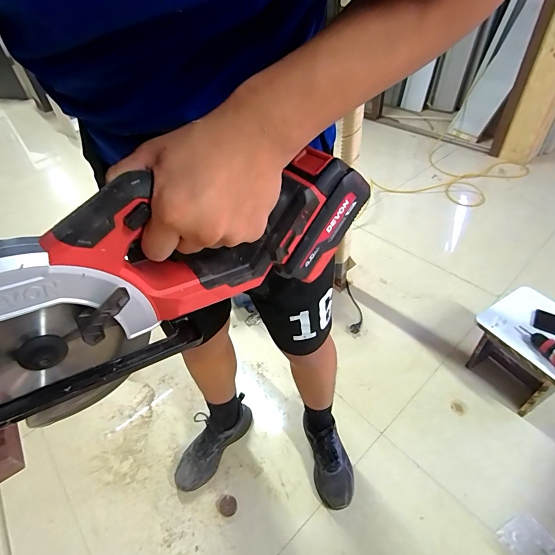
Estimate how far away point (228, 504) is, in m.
0.98
